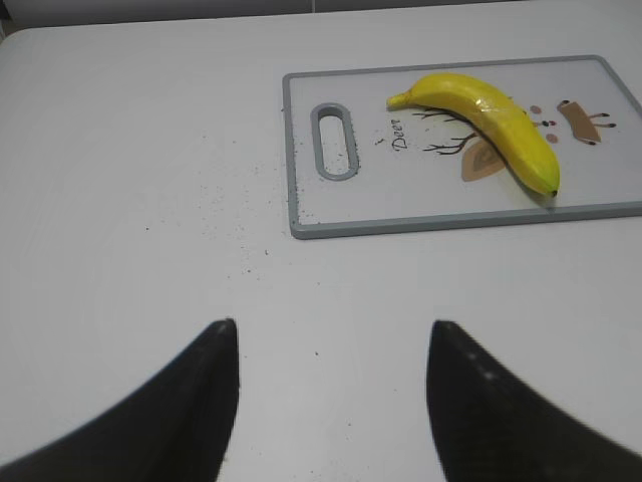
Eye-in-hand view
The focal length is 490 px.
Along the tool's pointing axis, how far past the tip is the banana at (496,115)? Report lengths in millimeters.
353 millimeters
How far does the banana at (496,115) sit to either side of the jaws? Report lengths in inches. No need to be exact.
6 inches right
